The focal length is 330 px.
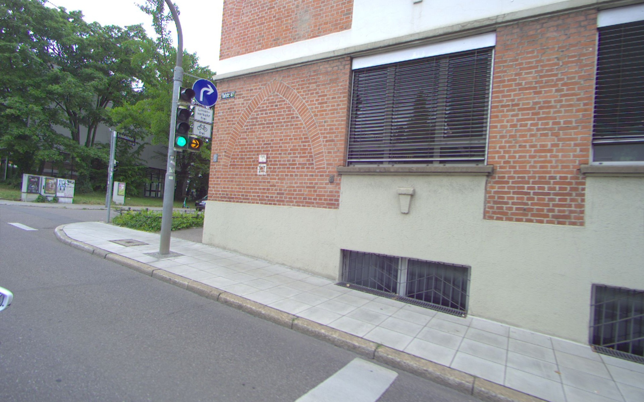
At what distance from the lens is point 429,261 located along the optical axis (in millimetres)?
5618

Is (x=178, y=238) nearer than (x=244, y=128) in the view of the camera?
No

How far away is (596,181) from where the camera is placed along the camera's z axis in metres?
4.55

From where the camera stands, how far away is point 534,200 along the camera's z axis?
4.93m

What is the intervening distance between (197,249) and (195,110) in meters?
3.11

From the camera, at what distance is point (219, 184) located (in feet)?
27.6

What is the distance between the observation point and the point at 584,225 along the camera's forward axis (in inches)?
182

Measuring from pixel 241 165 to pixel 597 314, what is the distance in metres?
7.17

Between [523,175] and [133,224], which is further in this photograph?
[133,224]

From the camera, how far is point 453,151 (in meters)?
5.64

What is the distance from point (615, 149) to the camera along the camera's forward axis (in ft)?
15.1

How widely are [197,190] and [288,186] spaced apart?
39933 millimetres

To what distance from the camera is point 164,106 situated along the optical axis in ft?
40.9

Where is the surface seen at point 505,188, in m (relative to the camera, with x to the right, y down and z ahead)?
(2.82, -0.33, 5.13)

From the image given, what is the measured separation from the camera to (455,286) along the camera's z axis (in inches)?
219

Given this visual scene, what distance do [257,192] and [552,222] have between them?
18.7 ft

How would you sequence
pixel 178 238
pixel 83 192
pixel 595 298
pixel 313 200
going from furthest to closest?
pixel 83 192 > pixel 178 238 > pixel 313 200 > pixel 595 298

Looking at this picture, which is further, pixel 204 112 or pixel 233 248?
pixel 233 248

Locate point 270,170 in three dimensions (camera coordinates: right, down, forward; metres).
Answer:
(-1.22, -0.87, 7.59)

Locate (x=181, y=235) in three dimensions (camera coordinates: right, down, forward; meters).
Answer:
(-4.16, 0.73, 9.74)

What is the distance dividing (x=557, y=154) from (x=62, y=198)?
25.0m

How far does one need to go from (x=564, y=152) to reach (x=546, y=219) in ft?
3.14

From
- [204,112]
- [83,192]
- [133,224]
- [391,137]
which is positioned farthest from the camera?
[83,192]
